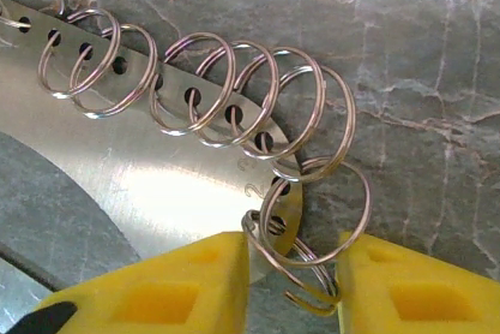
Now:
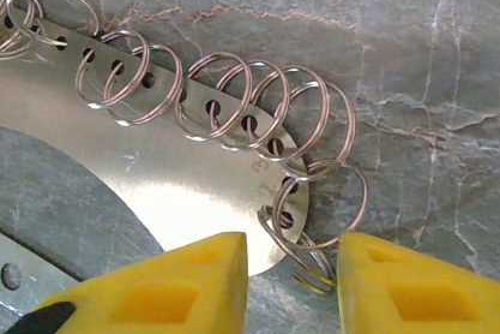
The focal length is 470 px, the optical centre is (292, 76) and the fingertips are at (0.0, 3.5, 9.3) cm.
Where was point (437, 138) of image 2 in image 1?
[452, 131]
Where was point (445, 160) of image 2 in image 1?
[462, 157]
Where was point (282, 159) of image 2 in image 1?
[271, 156]
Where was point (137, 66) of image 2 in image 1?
[106, 50]
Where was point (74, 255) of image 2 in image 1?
[46, 260]
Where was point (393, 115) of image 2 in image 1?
[401, 105]
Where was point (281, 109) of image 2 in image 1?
[269, 99]
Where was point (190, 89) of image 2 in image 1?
[166, 75]
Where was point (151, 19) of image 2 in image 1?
out of view
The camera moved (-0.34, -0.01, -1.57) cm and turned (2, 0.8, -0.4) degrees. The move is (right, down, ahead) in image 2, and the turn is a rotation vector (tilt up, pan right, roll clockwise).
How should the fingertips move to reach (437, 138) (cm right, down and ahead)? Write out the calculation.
Match in image 1: (452, 131)
Lens distortion: small, but the shift is too small to rely on once the turn is undone
Depth by eye ≈ 10.3 cm
Right of the camera = (x - centre x) × depth / focal length = (437 - 292) × 10.3 / 470 = 3.2 cm
Down from the camera = (y - centre y) × depth / focal length = (138 - 76) × 10.3 / 470 = 1.4 cm
From the fingertips = (right, down, depth) - fingertips = (3.2, 1.4, 10.3) - (0.0, 3.5, 9.3) = (3.2, -2.1, 1.0) cm
If I closed now, would that point be between the fingertips? no
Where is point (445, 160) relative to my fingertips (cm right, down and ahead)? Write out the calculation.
Match in image 1: (462, 157)
Lens distortion: small
Corrected for the turn = (462, 157) rotated by (-2, -0.8, 0.4) degrees = (455, 175)
Disparity in y = 175 - 160 = 15 px
Pixels from centre = 175 - 76 = 99 px
Depth = (focal length × move down - pixels from centre × move ahead) / disparity = (470 × (-0.01) - 99 × (-1.57)) / 15 = (-4.7 - (-155.43)) / 15 = 150.73 / 15 = 10.0 cm
Right of the camera = (x - centre x) × depth / focal length = (445 - 292) × 10.0 / 470 = 3.3 cm
Down from the camera = (y - centre y) × depth / focal length = (160 - 76) × 10.0 / 470 = 1.8 cm
From the fingertips = (right, down, depth) - fingertips = (3.3, 1.8, 10.0) - (0.0, 3.5, 9.3) = (3.3, -1.7, 0.7) cm
If I closed now, would that point be between the fingertips? maybe
